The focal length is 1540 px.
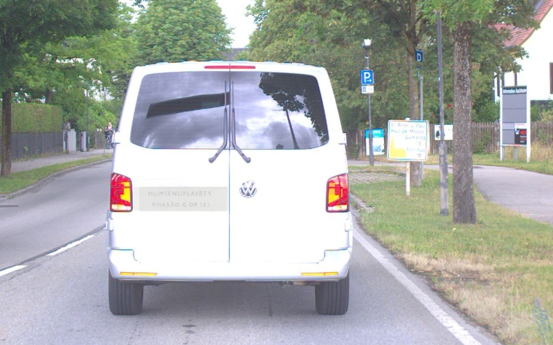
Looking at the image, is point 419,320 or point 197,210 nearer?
point 197,210

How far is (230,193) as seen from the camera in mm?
10932

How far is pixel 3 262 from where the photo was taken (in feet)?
56.4

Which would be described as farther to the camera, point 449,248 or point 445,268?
point 449,248

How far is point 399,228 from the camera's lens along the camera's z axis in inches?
821

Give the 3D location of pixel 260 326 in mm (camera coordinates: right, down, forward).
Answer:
(-122, 1148, 11628)

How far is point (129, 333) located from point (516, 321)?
2878 mm

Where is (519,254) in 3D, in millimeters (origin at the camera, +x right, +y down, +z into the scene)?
(2718, 912, 17324)

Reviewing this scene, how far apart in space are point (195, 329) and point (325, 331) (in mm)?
960

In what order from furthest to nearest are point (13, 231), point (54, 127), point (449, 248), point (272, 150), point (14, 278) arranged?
point (54, 127)
point (13, 231)
point (449, 248)
point (14, 278)
point (272, 150)

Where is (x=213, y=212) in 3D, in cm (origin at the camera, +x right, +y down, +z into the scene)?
(-45, 28, 1097)

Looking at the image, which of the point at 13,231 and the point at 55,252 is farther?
the point at 13,231

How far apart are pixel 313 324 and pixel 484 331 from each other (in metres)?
1.28

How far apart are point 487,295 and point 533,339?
9.45ft

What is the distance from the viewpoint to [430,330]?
1143 centimetres

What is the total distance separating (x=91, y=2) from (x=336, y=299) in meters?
27.9

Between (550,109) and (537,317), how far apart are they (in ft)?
139

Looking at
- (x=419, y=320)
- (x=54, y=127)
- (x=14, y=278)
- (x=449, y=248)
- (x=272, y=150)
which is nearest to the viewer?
(x=272, y=150)

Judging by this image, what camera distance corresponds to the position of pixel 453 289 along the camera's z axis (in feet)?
45.7

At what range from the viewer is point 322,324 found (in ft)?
37.5

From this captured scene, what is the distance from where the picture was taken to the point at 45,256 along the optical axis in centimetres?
1780

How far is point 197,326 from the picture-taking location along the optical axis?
457 inches

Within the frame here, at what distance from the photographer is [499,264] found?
16.3 meters
